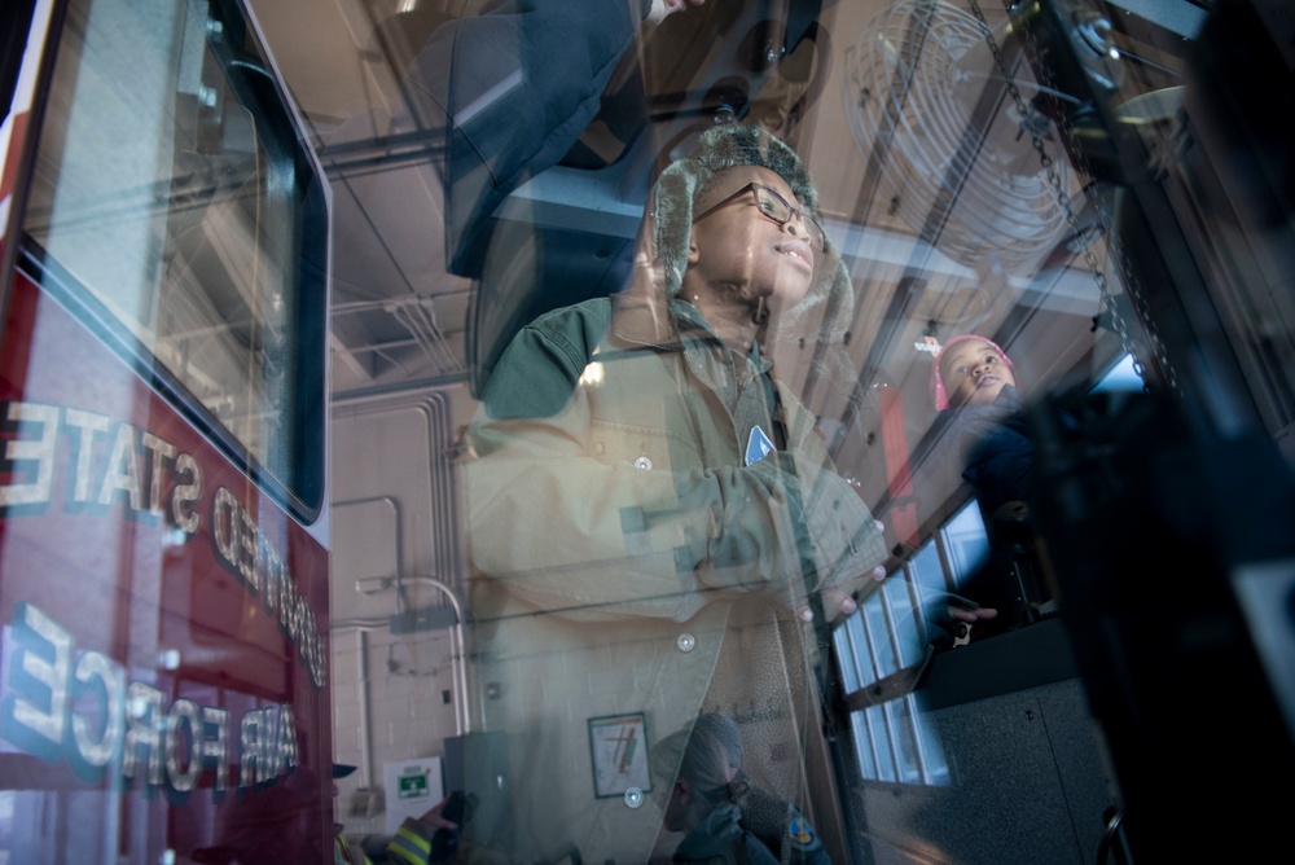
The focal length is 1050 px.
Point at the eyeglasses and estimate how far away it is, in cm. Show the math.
Pixel: (775, 211)
Edge pixels: (711, 205), (825, 232)
Size in the image = sqrt((825 - 711)**2 + (232 - 205)**2) = 117 px
Real size ~ 12.9 cm
Distance from the camera = focal length * real size / size in the image = 1050 * 12.9 / 117 = 115.8 cm
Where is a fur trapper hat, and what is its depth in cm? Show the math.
Pixel: (694, 184)
Edge pixels: (686, 156), (847, 373)
Size in the image = sqrt((847 - 686)**2 + (373 - 156)**2) = 270 px
Real size ~ 31.3 cm
Distance from the camera = focal length * real size / size in the image = 1050 * 31.3 / 270 = 121.7 cm
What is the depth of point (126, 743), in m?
0.58
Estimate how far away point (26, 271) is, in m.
0.58
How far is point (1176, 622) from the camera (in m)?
0.49
